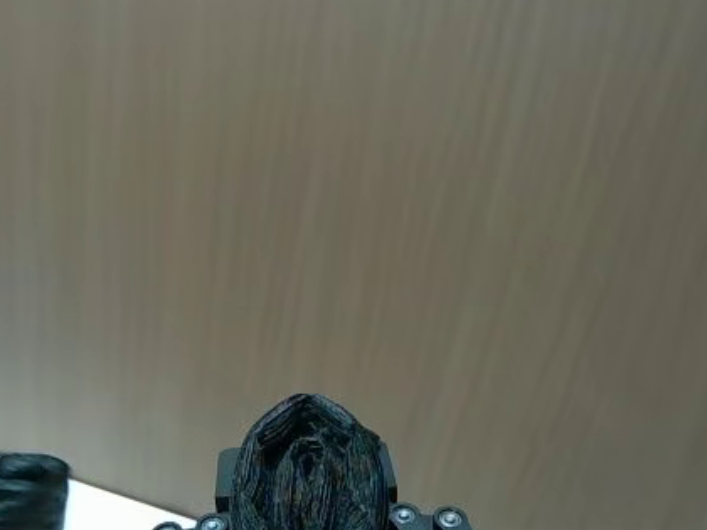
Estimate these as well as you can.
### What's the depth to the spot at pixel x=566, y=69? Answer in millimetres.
381

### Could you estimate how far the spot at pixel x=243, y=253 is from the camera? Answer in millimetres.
456

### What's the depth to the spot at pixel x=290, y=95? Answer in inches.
16.4

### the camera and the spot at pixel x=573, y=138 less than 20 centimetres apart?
No.

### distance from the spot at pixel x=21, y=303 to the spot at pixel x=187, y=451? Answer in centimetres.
17.9

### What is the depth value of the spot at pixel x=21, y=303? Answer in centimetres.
50.7

